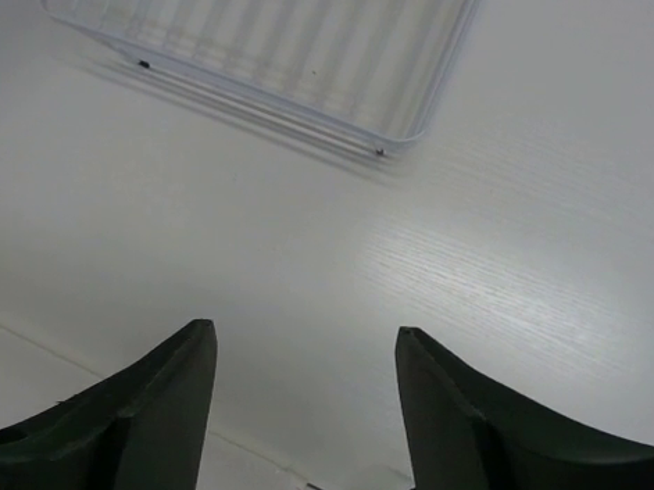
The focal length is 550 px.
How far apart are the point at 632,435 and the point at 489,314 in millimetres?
144

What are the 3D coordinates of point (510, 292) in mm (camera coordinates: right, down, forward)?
(150, 39, 451)

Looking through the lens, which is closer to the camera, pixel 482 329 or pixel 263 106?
pixel 482 329

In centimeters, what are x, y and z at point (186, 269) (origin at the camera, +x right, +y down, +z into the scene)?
(-12.5, 2.2, 48.2)

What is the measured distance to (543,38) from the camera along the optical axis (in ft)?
1.538

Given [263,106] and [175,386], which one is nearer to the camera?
[175,386]

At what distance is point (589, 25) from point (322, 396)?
1.263 ft

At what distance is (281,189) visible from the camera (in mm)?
481

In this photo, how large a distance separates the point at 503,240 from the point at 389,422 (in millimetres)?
178

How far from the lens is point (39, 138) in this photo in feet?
1.677

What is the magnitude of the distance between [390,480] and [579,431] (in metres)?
0.405

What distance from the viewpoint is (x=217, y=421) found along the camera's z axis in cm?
46.7

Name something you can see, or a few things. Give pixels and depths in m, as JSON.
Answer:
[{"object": "dish rack", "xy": [275, 21], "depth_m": 0.496}]

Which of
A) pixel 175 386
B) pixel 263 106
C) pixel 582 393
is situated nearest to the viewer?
pixel 175 386

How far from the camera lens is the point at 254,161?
486 millimetres

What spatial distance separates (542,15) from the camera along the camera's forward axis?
47.1 cm

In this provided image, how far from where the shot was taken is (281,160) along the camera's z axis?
1.585ft

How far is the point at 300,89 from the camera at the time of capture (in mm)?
488
